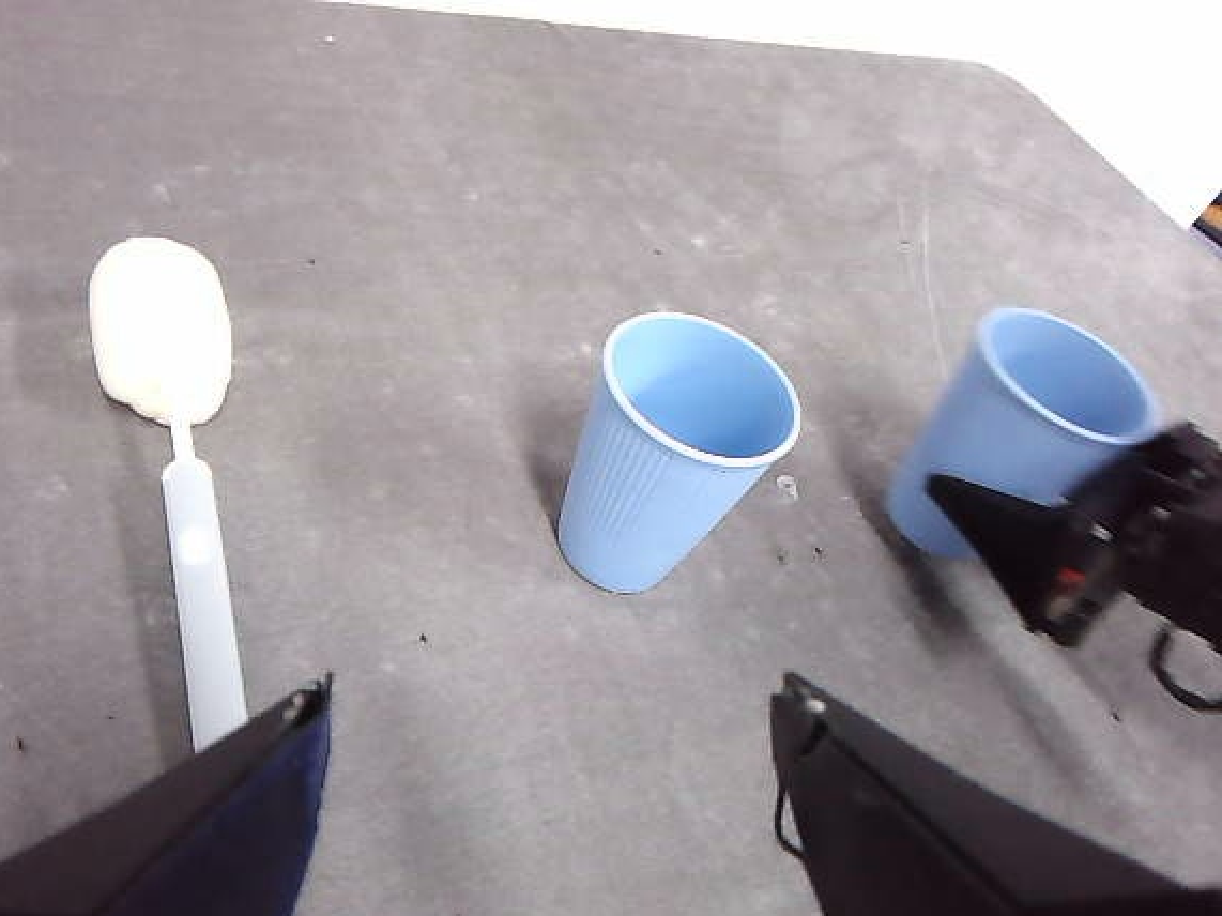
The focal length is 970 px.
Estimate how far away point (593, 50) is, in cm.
77.8
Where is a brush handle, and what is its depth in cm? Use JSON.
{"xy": [187, 480], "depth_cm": 38.1}
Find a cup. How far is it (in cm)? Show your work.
Pixel: (692, 416)
Endpoints: (559, 535), (749, 341)
Size in pixels = sqrt((749 - 559)^2 + (535 - 341)^2) = 272 px
True size ≈ 11.7 cm
Depth = focal length * true size / size in pixels = 970 * 11.7 / 272 = 41.7 cm
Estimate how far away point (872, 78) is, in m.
0.904
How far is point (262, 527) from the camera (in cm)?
40.7
